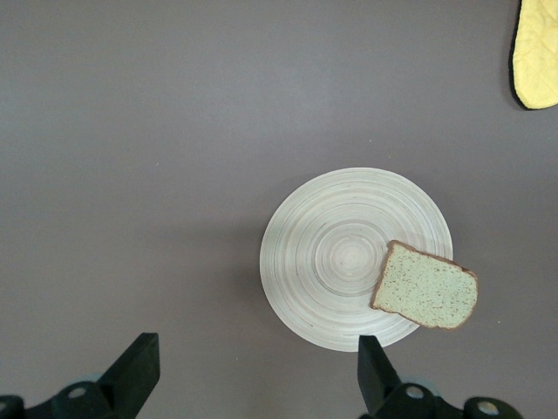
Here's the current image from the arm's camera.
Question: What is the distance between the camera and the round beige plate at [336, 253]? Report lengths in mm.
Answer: 547 mm

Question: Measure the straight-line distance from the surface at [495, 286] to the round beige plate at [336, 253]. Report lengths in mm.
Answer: 276 mm

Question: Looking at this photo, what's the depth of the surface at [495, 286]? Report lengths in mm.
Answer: 560 mm

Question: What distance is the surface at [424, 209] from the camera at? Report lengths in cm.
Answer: 50.7 cm

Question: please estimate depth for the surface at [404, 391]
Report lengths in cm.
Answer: 10.5 cm

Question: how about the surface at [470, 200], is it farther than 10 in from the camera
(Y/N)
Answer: Y

